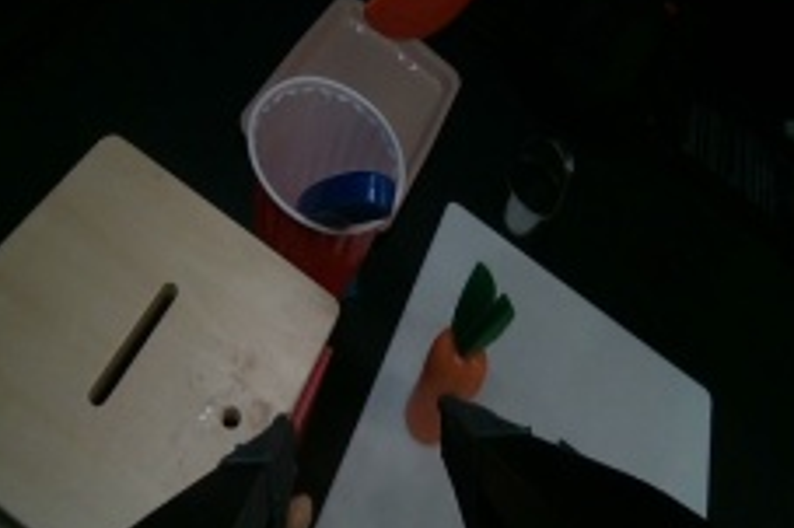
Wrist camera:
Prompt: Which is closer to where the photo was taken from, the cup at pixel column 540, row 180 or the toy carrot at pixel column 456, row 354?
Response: the toy carrot

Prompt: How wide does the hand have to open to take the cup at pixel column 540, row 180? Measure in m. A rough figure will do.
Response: 0.05 m

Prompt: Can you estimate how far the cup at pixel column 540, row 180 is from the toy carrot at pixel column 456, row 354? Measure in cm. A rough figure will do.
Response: 24 cm

